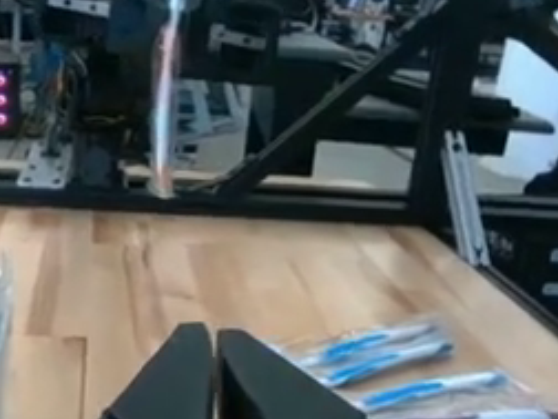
Okay, how far behind the spot at pixel (399, 364) does the spot at pixel (450, 174) sit, in m? Roughly is fine.
0.29 meters
which one closer to camera, the spot at pixel (240, 351) or the spot at pixel (149, 205)?
the spot at pixel (240, 351)
Estimate how far from the lens the spot at pixel (83, 207) is. [m] Roughly is fine.
0.73 meters
So how far away from us is the spot at pixel (479, 67) in this picture, in m? Roughly is fine.
0.79 meters
How far from the spot at pixel (149, 205) is the spot at pixel (399, 364), in m? Roughly is fine.
0.33 meters
